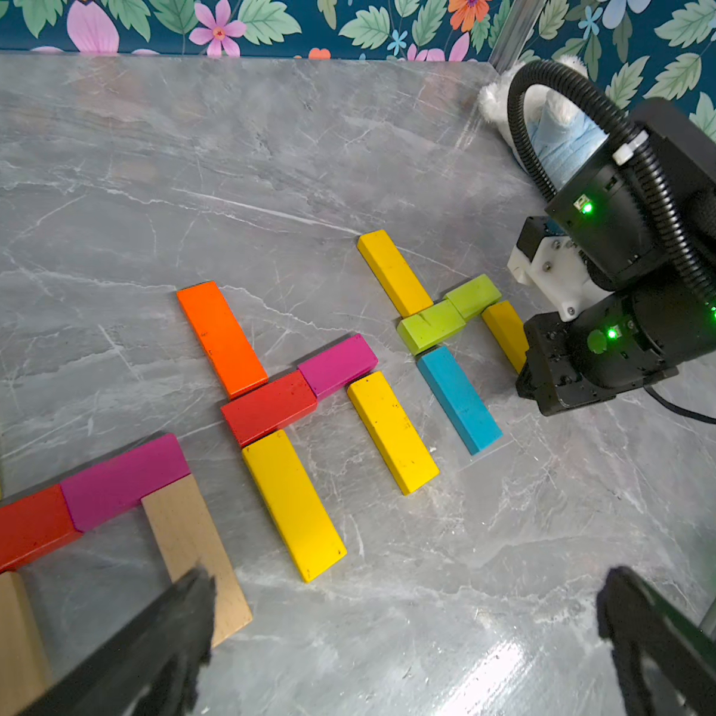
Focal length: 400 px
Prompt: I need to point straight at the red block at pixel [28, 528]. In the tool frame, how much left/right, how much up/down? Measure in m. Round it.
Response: The in-plane displacement from the gripper axis to the red block at pixel [28, 528] amounts to 0.21 m to the left and 0.08 m down.

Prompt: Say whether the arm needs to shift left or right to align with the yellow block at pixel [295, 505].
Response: Confirmed: left.

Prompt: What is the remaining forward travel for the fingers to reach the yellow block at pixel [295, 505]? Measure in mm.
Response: 132 mm from the fingertips.

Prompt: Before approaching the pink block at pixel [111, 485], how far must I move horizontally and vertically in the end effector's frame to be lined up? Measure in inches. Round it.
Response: Shift 7 in to the left and 3 in down.

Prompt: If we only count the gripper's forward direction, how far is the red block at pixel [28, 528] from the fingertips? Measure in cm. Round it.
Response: 9 cm more.

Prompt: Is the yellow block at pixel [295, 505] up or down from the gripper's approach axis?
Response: Go down.

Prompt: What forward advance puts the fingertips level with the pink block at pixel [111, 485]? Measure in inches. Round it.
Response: Something like 5 in.

